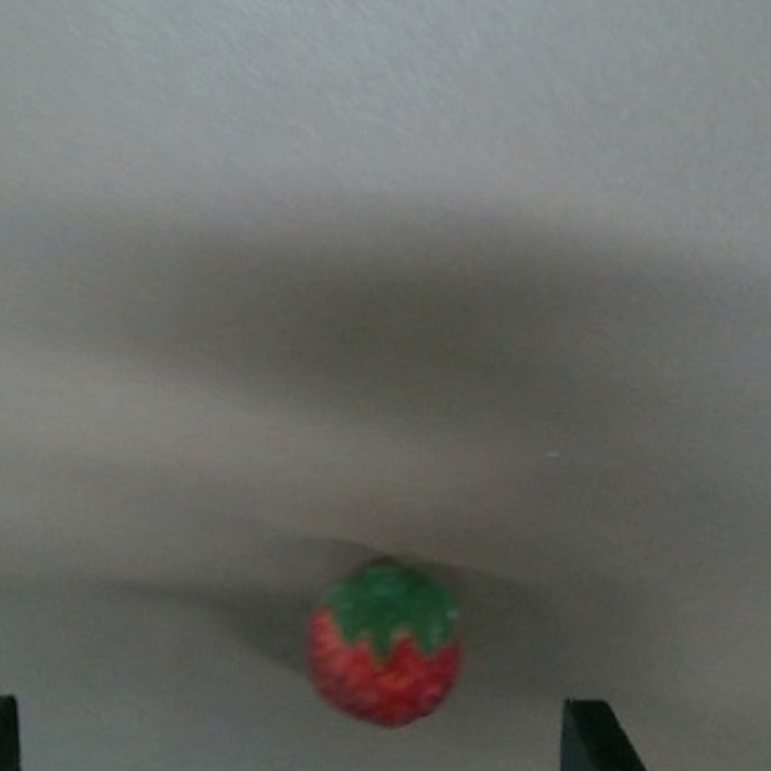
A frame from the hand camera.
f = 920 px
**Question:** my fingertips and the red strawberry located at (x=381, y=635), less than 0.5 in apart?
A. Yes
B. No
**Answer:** B

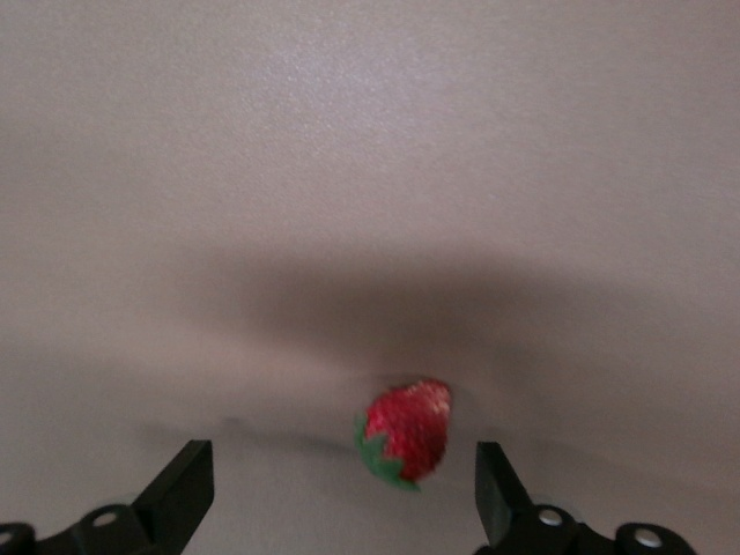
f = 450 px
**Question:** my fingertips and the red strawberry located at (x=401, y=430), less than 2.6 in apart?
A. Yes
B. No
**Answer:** A

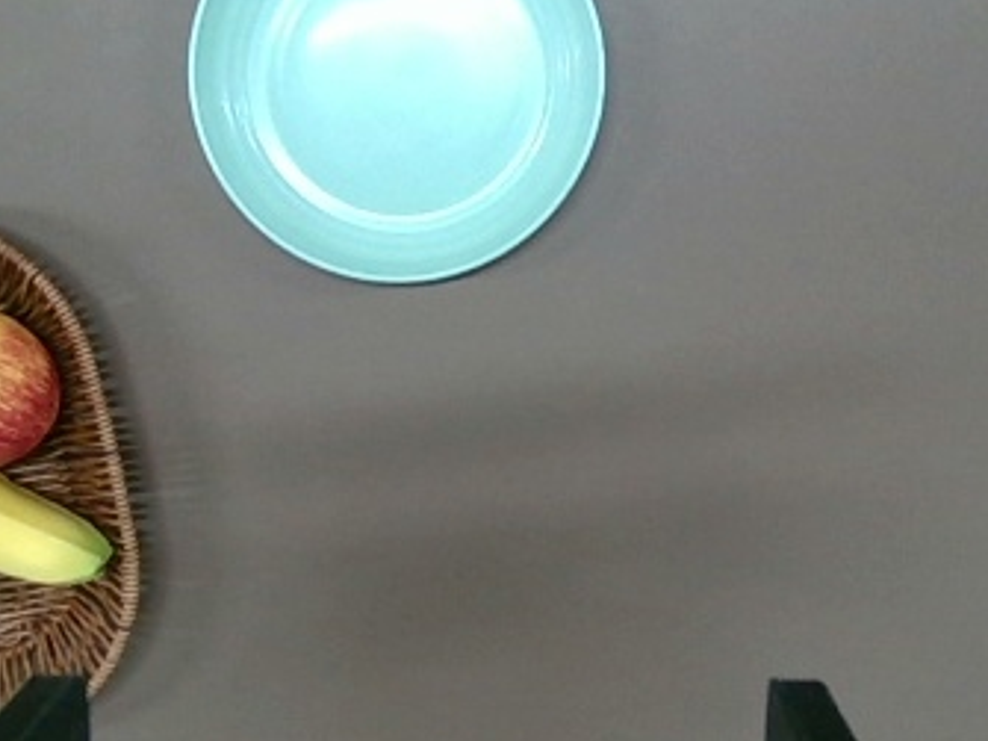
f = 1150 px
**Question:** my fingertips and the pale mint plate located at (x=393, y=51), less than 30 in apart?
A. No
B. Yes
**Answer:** B

